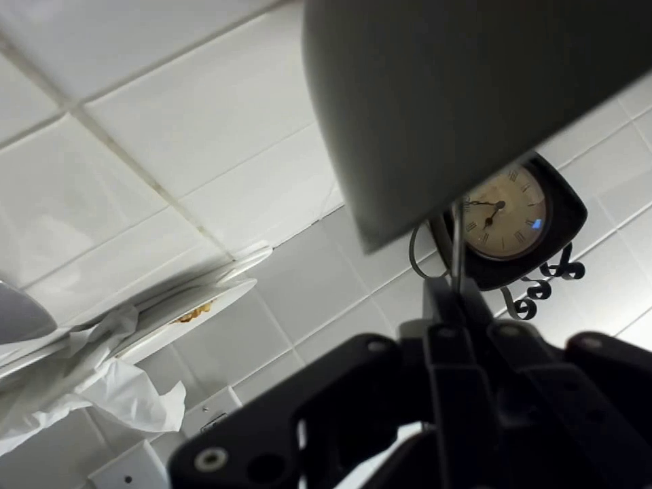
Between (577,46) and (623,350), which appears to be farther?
(623,350)

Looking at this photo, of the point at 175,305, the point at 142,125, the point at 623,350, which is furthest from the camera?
the point at 175,305

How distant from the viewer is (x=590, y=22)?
0.203 ft

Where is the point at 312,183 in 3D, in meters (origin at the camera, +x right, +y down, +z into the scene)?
(-0.010, -0.047, 0.382)

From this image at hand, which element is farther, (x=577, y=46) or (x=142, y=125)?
(x=142, y=125)

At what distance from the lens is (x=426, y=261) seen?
2.012ft

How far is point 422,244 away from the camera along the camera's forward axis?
0.61m

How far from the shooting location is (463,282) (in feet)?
0.53

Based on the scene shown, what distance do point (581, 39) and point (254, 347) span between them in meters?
0.56

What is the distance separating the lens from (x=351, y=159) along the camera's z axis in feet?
0.35

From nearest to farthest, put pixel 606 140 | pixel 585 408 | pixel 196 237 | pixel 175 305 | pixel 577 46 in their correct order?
pixel 577 46 < pixel 585 408 < pixel 196 237 < pixel 175 305 < pixel 606 140

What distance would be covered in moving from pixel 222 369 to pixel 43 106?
0.50 meters

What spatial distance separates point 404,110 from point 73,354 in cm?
36.1

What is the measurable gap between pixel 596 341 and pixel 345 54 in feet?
0.29

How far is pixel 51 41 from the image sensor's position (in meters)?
0.10

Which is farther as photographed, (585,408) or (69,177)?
(69,177)

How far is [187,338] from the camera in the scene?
0.59 meters

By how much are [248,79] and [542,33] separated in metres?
0.12

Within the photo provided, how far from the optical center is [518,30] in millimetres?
68

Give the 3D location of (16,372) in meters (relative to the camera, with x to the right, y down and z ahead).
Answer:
(-0.229, 0.095, 0.387)

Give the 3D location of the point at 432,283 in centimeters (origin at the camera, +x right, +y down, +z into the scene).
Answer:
(3.4, 1.3, 15.8)

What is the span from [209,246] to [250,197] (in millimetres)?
89

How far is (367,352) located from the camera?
11.6 centimetres
